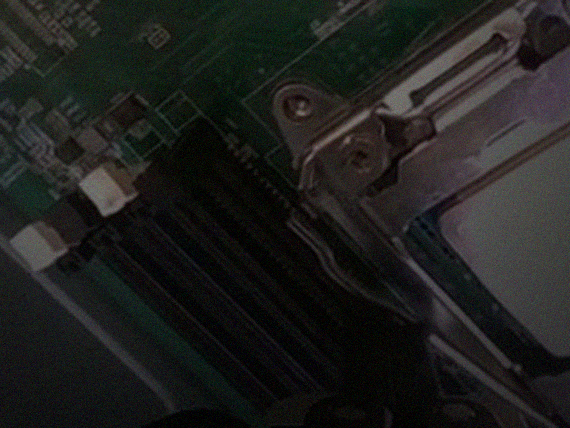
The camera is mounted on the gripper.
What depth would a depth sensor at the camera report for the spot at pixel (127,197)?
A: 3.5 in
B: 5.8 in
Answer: B
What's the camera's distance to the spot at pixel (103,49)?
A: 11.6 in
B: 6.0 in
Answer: B
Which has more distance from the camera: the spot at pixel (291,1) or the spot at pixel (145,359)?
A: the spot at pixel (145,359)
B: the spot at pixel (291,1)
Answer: A
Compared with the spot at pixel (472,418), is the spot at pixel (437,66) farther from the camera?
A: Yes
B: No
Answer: A
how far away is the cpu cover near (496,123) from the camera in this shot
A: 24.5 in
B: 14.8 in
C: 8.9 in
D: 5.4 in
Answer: D
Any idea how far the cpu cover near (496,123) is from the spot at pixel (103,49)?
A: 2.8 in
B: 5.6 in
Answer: A
